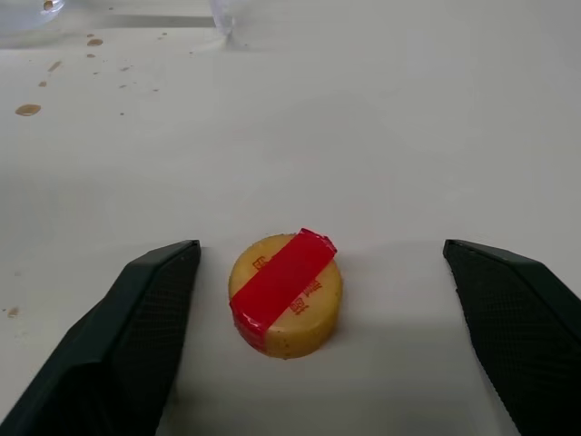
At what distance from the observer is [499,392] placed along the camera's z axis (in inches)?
2.96

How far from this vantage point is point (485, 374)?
0.087 m

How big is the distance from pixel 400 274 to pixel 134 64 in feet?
0.519

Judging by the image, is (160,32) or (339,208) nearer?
(339,208)

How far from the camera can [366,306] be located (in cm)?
9.6

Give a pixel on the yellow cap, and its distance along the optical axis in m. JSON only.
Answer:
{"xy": [287, 292], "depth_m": 0.083}

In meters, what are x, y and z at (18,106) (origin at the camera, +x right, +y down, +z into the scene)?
(-0.116, -0.047, 0.155)

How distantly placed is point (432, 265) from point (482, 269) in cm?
2.1

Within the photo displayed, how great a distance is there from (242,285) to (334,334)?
0.097 feet

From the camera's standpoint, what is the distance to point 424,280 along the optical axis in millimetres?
100

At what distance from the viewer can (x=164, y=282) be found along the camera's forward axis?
0.078 meters

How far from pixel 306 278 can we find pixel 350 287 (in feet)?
0.068

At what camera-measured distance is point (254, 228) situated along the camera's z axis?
11.3 centimetres

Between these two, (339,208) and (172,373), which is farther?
(339,208)

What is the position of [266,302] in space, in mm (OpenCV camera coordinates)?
(-4, 20, 82)

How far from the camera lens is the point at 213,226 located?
0.371 feet

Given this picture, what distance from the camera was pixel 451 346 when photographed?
0.296 feet

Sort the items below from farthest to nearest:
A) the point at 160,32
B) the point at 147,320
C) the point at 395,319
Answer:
the point at 160,32, the point at 395,319, the point at 147,320
